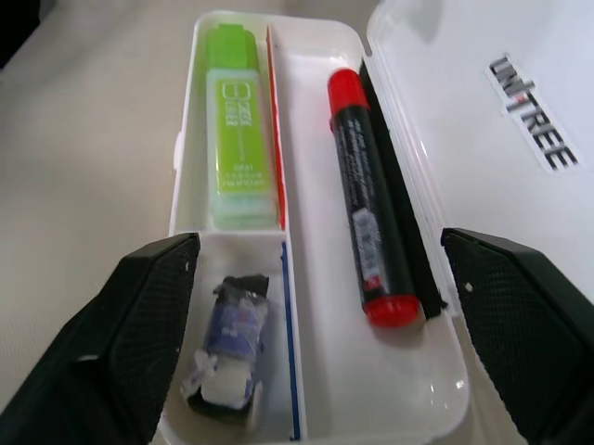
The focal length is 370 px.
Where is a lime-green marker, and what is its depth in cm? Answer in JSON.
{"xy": [242, 190], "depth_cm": 13.1}
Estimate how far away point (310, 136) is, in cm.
16.8
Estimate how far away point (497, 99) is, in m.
0.129
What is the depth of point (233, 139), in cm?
14.2
